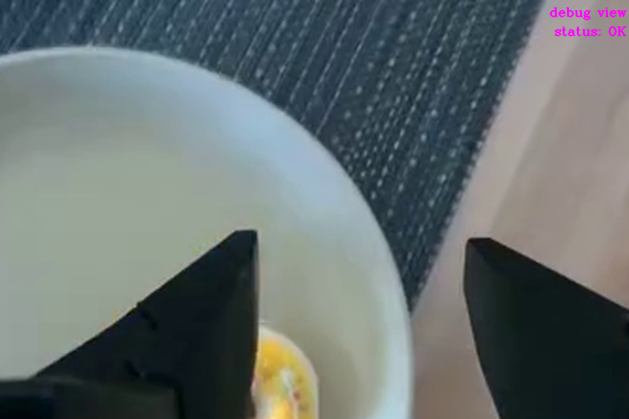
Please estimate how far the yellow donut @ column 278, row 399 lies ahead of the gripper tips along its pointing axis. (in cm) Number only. 5.4
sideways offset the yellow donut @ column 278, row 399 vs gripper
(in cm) left 2.2
